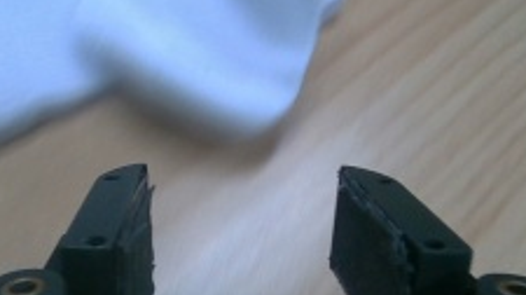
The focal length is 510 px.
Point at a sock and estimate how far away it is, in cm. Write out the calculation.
Position in the image: (197, 19)
Opposite edges: (80, 38), (316, 38)
Apparent span = 316 − 80 = 236 px
Physical span ≈ 7.9 cm
Distance from the camera = focal length × physical span / apparent span = 510 × 7.9 / 236 = 17.1 cm
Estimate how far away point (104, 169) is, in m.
0.152
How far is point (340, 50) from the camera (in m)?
0.182
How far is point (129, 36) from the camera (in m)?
0.161
